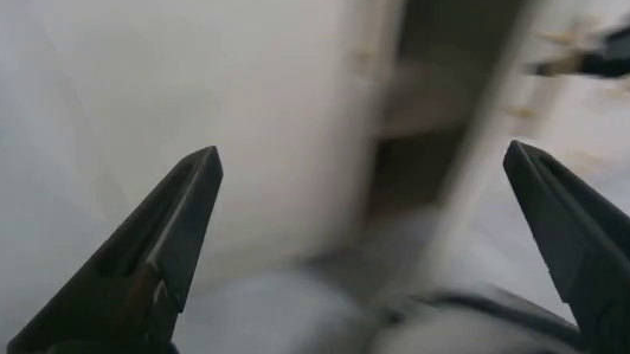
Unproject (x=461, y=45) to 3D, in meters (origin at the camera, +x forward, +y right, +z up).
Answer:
(0.557, 0.217, 0.195)

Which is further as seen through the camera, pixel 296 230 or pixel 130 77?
pixel 296 230

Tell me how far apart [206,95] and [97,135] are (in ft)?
0.435

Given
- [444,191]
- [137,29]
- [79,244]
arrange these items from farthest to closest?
1. [444,191]
2. [79,244]
3. [137,29]

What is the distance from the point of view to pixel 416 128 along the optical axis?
65.8 centimetres

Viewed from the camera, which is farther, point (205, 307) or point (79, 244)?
point (205, 307)

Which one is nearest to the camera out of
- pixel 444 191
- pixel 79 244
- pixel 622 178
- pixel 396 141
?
pixel 79 244

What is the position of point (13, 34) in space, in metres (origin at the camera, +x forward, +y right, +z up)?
(0.358, -0.270, 0.128)

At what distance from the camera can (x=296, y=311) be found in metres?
0.856

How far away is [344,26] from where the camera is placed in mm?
466

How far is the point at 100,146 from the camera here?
1.546 feet

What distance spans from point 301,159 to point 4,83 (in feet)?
1.196

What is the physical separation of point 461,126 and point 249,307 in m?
0.583

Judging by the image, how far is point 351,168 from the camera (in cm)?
67.2

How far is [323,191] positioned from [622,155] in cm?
99.4

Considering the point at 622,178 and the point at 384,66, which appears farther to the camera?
the point at 622,178

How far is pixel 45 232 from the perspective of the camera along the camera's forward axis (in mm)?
456

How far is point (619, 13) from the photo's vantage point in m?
0.620

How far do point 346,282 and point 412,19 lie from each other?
0.619m

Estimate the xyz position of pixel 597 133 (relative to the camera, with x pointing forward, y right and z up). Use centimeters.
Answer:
(92.4, 71.2, 11.0)

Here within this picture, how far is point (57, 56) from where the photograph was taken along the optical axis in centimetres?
38.3

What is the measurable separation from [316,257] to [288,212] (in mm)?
288

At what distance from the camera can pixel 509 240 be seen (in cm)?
101.5
